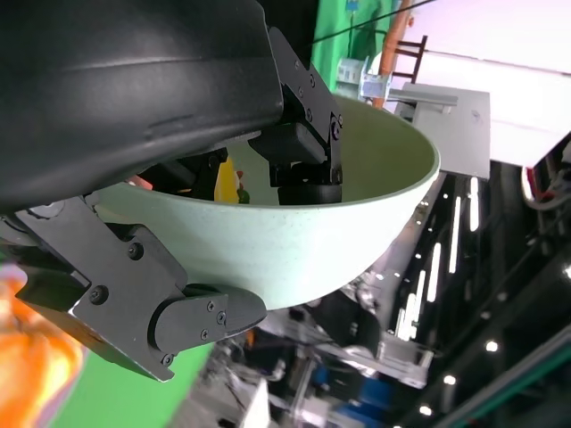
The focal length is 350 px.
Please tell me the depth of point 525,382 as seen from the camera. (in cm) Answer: Roughly 274.9 cm.
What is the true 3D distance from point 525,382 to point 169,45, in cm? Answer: It's about 355.0 cm.
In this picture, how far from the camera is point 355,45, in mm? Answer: It's about 908 mm away.
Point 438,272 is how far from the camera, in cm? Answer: Close to 478.9 cm.
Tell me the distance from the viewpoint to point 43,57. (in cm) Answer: Maybe 5.1 cm.
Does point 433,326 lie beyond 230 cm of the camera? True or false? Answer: true
